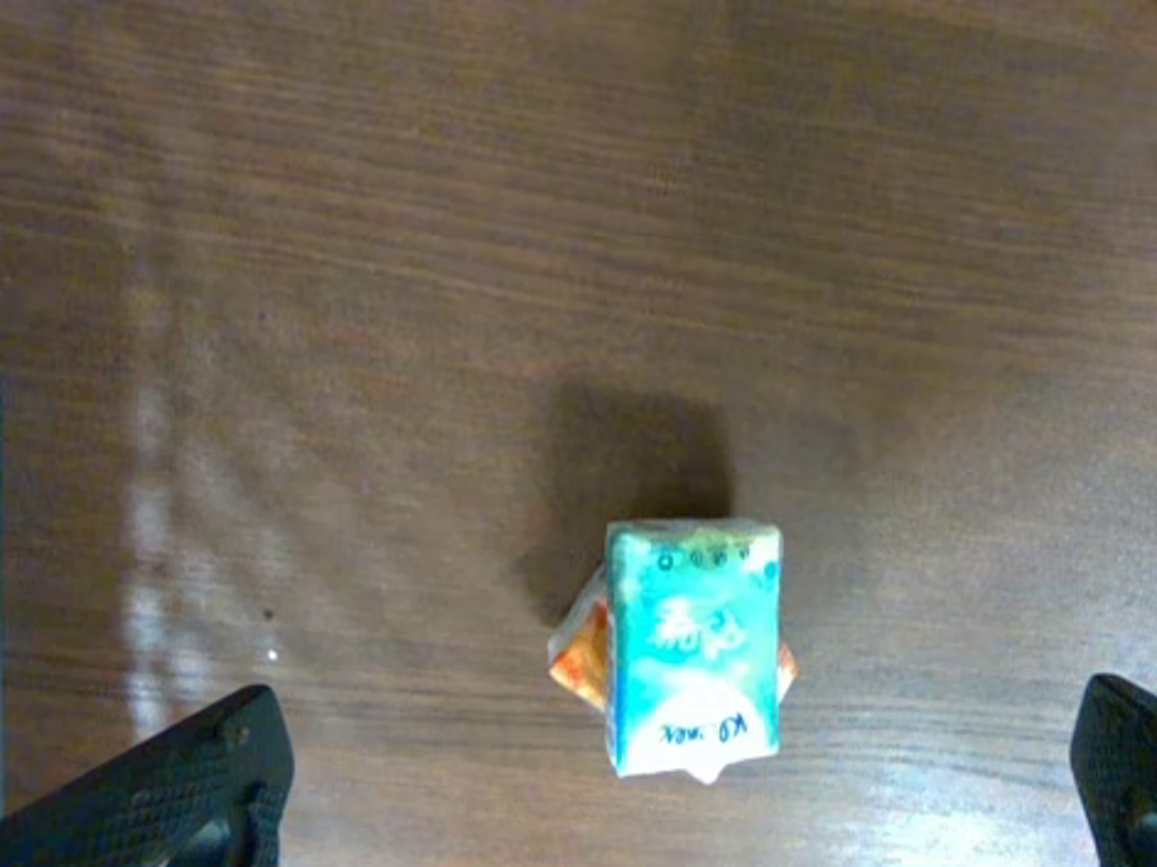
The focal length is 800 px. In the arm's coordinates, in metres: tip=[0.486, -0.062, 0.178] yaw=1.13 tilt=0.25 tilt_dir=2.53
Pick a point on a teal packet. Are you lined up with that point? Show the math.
Teal packet: pixel (693, 568)
Spot straight below the gripper: (659, 430)
Gap right in the picture ~ 0.010 m
Gap up in the picture ~ -0.033 m
Picture right, in the arm's axes = (cos(yaw), sin(yaw)) = (cos(1.13), sin(1.13)) = (0.427, 0.904)
Picture up, in the arm's axes = (-sin(yaw), cos(yaw)) = (-0.904, 0.427)
Move = gap right * picture right + gap up * picture up = 0.010 * (0.427, 0.904) + (-0.033) * (-0.904, 0.427) = (0.034, -0.005) m
Target = tip + move = (0.486, -0.062) + (0.034, -0.005) = (0.520, -0.067) m
Distance to move = sqrt(0.034**2 + (-0.005)**2) = 0.034 m
Lined up (within 0.02 m)? 0.034 >= 0.02, so no
